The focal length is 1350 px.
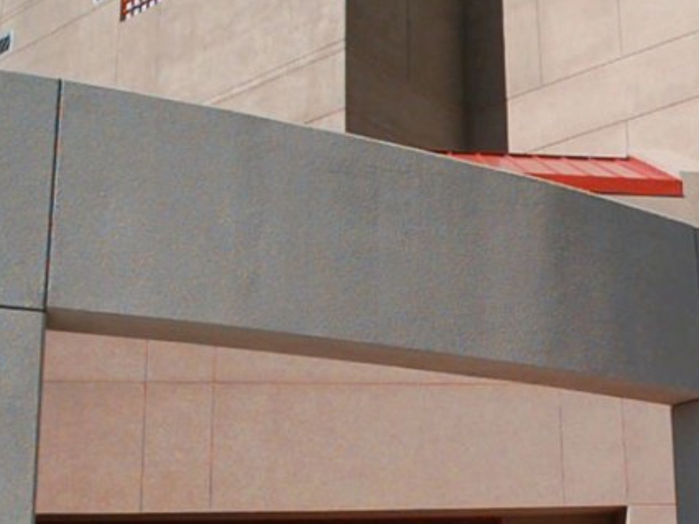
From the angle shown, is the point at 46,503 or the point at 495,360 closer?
the point at 495,360

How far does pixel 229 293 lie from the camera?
7981mm

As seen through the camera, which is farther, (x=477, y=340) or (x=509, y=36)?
(x=509, y=36)

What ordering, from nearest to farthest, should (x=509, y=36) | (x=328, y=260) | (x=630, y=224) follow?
(x=328, y=260) < (x=630, y=224) < (x=509, y=36)

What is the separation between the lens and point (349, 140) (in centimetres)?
858

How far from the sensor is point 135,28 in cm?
2547

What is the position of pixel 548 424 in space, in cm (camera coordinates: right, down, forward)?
(231, 189, 1553)

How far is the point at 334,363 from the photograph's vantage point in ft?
50.0

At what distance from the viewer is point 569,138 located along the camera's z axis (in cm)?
2221

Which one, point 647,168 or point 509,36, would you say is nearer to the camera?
point 647,168

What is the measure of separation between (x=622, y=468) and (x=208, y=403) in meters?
4.85

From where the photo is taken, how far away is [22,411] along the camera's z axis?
7298 mm

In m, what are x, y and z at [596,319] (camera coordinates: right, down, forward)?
(1.74, 0.40, 9.41)

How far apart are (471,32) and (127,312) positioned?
17491 mm

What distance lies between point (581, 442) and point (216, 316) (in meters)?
8.58

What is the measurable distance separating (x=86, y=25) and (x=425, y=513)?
1450cm

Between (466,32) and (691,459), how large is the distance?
607 inches

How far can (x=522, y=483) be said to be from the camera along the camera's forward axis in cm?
1533

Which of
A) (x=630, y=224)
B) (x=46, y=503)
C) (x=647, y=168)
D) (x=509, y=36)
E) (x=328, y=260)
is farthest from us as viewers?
(x=509, y=36)

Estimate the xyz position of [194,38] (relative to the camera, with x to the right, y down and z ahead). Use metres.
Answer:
(-2.66, -3.90, 24.28)

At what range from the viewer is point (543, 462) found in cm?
1543

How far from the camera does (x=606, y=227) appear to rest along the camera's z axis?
9678 millimetres

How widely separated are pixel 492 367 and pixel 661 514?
24.8 feet
